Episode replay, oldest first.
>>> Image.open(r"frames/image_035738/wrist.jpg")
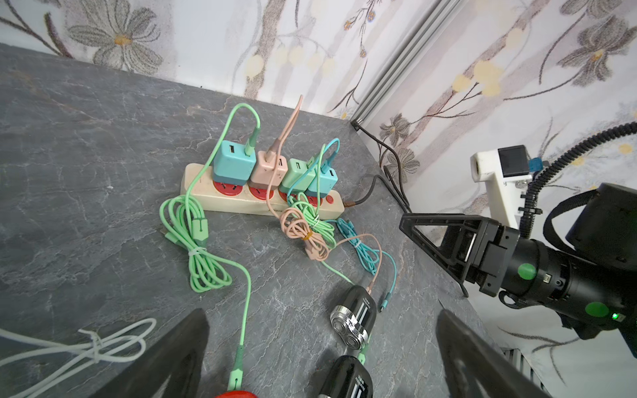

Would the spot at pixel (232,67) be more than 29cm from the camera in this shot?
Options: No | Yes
Yes
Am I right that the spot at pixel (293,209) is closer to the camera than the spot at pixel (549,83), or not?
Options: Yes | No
Yes
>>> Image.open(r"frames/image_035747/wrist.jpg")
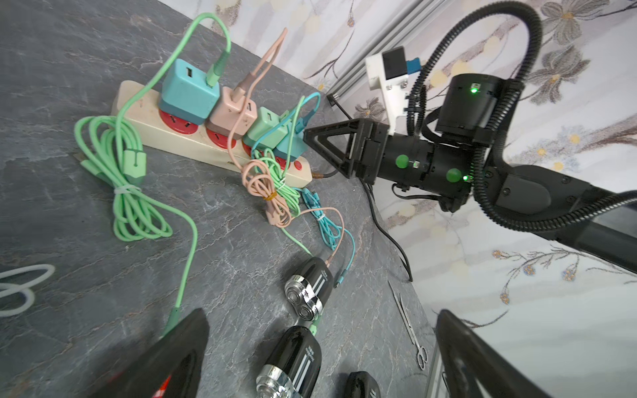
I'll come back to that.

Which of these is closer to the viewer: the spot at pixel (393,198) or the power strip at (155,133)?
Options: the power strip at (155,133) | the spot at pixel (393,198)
the power strip at (155,133)
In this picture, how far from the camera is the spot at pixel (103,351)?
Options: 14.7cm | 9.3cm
14.7cm
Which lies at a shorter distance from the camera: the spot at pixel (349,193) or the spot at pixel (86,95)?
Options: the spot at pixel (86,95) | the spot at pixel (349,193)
the spot at pixel (86,95)
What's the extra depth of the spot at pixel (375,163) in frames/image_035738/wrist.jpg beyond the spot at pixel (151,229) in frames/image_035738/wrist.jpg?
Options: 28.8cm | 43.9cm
43.9cm
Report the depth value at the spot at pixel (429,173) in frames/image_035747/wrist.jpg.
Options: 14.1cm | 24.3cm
24.3cm
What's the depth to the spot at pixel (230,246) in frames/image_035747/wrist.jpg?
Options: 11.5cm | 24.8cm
24.8cm
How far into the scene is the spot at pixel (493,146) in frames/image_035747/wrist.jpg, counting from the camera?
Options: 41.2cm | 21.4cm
21.4cm
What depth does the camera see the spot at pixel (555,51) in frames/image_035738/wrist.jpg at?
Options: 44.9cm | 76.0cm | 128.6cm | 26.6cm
44.9cm
